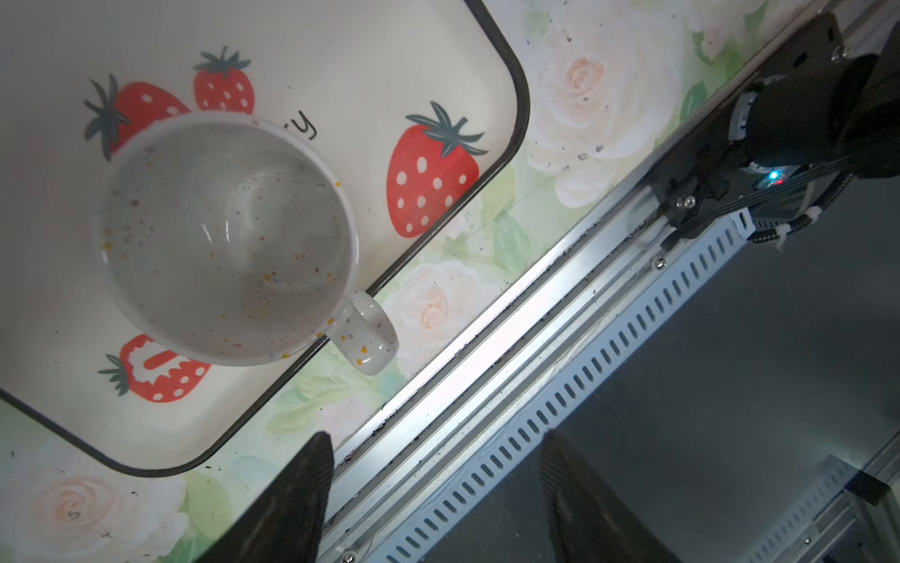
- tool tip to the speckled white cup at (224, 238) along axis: 11.6 centimetres
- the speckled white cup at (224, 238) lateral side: left
